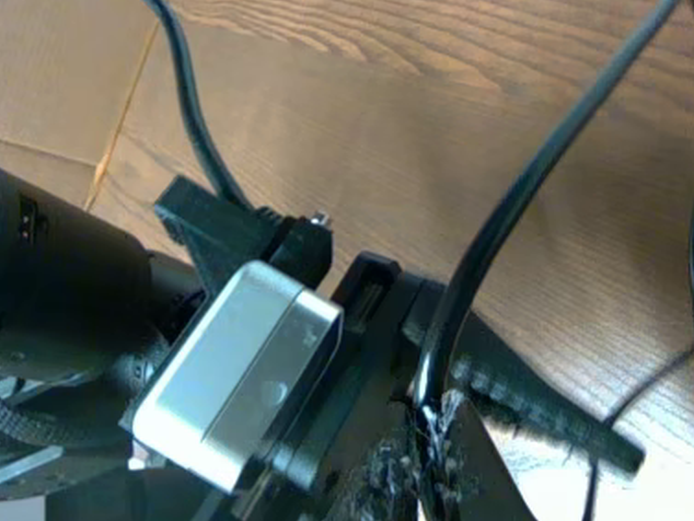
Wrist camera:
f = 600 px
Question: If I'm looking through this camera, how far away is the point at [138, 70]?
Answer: It's 94.0 centimeters away.

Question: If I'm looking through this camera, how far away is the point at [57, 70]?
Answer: It's 90.5 centimeters away.

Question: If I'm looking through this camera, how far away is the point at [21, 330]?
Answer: It's 17.8 centimeters away.

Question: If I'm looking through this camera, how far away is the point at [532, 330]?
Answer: It's 36.1 centimeters away.

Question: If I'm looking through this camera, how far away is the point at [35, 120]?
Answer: It's 91.7 centimeters away.

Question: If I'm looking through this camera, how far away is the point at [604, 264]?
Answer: It's 33.2 centimeters away.

